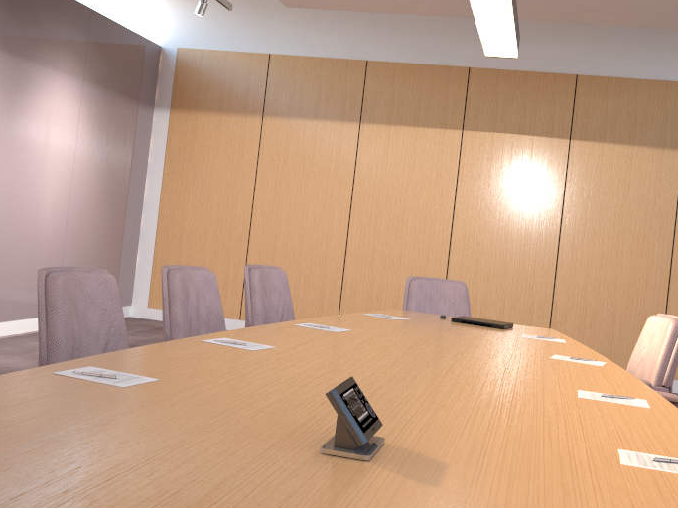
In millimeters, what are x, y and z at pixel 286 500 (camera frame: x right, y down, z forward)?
(-89, 420, 1521)

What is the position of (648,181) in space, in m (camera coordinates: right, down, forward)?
(3.06, -0.72, 8.63)

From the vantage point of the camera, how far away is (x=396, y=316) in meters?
5.22

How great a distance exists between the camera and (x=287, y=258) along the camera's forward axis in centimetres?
946

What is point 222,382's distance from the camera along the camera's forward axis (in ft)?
8.30

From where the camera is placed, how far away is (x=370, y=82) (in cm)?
925

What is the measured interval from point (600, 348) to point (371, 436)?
7321 millimetres

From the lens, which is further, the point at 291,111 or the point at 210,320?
the point at 291,111

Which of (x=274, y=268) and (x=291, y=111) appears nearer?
(x=274, y=268)

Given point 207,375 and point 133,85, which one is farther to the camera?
point 133,85

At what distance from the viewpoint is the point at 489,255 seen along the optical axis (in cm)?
898

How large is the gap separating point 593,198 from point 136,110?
4854 millimetres

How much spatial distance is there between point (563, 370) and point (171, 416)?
6.63ft

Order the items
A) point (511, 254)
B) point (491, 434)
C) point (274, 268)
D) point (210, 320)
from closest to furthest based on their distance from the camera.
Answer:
point (491, 434) → point (210, 320) → point (274, 268) → point (511, 254)

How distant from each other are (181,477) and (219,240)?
26.7 ft

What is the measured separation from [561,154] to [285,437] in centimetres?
738

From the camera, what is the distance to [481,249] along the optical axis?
354 inches

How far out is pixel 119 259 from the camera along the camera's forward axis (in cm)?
946

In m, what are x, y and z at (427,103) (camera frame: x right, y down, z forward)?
(0.92, -1.57, 9.12)

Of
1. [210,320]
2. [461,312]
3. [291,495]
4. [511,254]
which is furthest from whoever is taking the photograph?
[511,254]

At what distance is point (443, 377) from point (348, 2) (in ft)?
15.9

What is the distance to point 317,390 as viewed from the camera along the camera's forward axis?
8.42 ft

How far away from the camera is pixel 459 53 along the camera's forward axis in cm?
905
